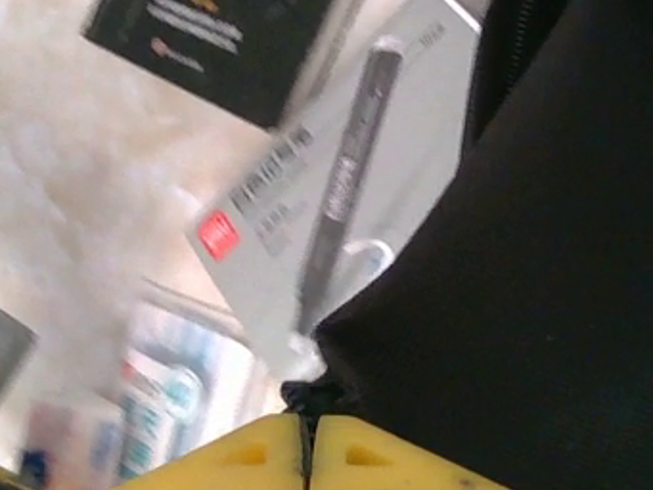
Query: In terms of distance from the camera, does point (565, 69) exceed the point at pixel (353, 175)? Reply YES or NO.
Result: NO
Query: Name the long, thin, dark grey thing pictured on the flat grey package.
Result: A pen
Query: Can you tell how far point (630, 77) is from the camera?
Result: 204 mm
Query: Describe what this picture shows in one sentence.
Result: A yellow-tipped gripper is over a black fabric item with a zipper, next to a grey package with a pen pictured on it, a dark box and some blurry packaged items on a pale, fluffy surface.
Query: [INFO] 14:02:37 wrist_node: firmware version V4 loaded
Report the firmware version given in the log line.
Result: The firmware version is V4.
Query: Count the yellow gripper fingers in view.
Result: Two
